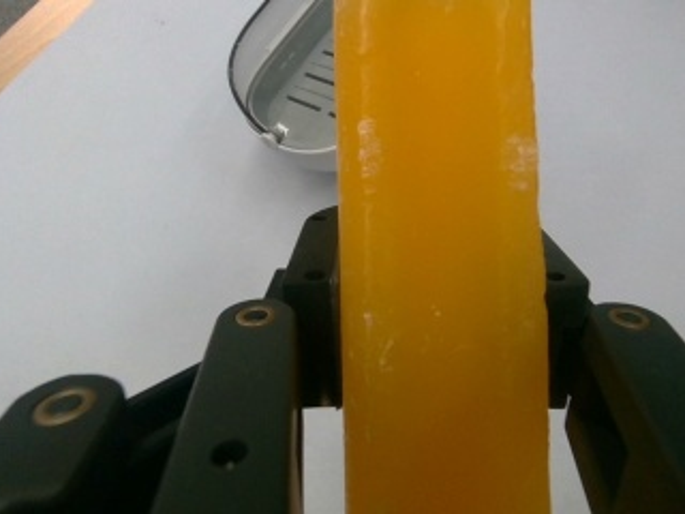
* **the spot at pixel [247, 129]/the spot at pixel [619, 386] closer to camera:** spot at pixel [619, 386]
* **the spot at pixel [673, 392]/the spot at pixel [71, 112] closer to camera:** spot at pixel [673, 392]
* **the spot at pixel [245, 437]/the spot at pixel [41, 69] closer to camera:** spot at pixel [245, 437]
